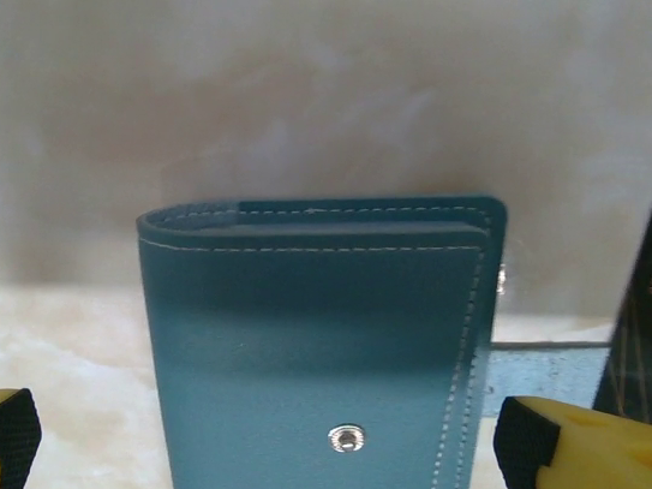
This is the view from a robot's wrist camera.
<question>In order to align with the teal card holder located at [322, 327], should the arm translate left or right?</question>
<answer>right</answer>
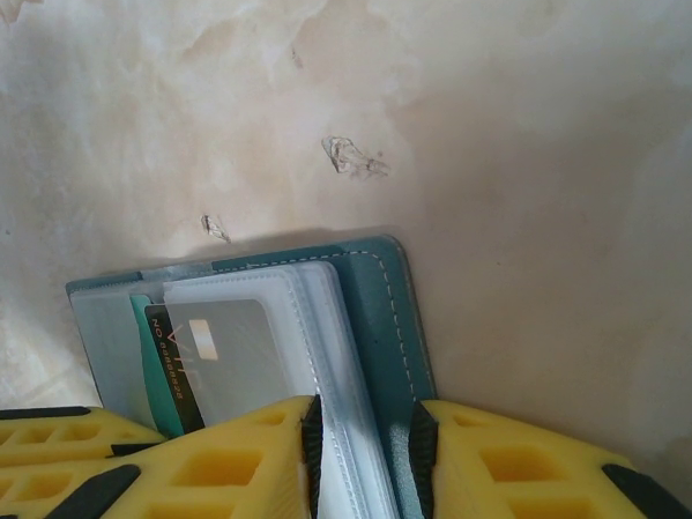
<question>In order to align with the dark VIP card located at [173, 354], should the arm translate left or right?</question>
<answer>left</answer>
